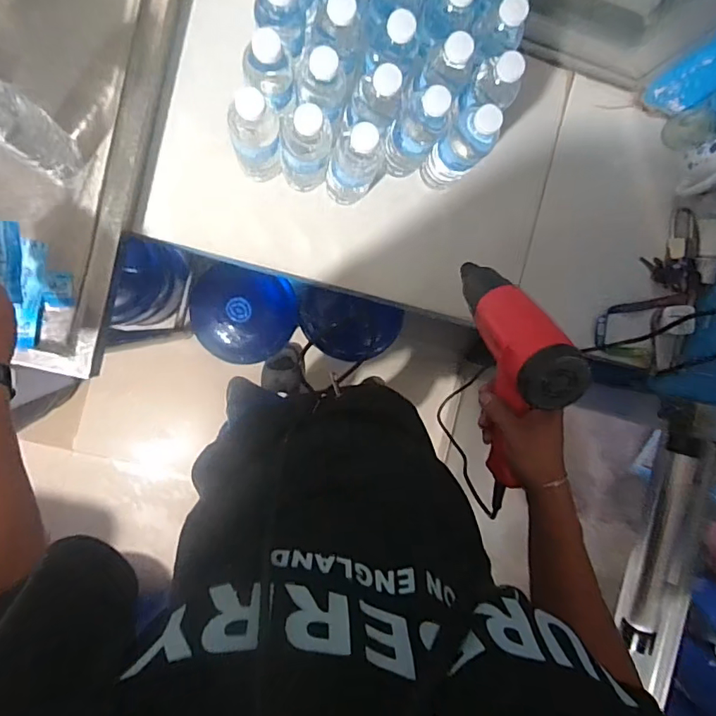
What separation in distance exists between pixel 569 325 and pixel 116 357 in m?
1.312

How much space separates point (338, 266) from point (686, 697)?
4.856ft

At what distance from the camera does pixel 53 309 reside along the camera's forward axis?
67.2 cm

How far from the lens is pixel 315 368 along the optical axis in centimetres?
165.9

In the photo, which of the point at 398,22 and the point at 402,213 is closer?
the point at 398,22

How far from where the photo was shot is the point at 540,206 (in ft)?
2.676

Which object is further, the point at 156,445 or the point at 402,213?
the point at 156,445

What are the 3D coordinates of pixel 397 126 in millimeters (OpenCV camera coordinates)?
(49, -291, 635)

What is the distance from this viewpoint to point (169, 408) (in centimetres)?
165.2

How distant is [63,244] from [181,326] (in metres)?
0.741

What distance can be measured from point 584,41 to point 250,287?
0.813 m

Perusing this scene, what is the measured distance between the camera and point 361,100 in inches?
24.86

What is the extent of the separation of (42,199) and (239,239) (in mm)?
262

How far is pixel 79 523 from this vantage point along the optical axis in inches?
57.71

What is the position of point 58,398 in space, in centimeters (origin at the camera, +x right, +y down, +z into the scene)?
(-85.7, 11.6, 144.3)

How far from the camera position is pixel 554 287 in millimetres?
823

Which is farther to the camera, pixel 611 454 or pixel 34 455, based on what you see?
pixel 611 454

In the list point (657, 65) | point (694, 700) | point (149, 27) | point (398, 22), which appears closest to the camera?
point (398, 22)

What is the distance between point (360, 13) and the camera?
617 mm

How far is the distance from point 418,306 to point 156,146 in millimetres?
454

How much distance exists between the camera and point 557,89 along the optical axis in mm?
801

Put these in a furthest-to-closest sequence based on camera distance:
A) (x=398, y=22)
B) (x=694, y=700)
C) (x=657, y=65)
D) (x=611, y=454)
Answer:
(x=611, y=454)
(x=694, y=700)
(x=657, y=65)
(x=398, y=22)

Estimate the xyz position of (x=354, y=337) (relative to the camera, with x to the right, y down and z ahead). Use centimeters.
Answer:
(-1.0, -5.1, 127.9)
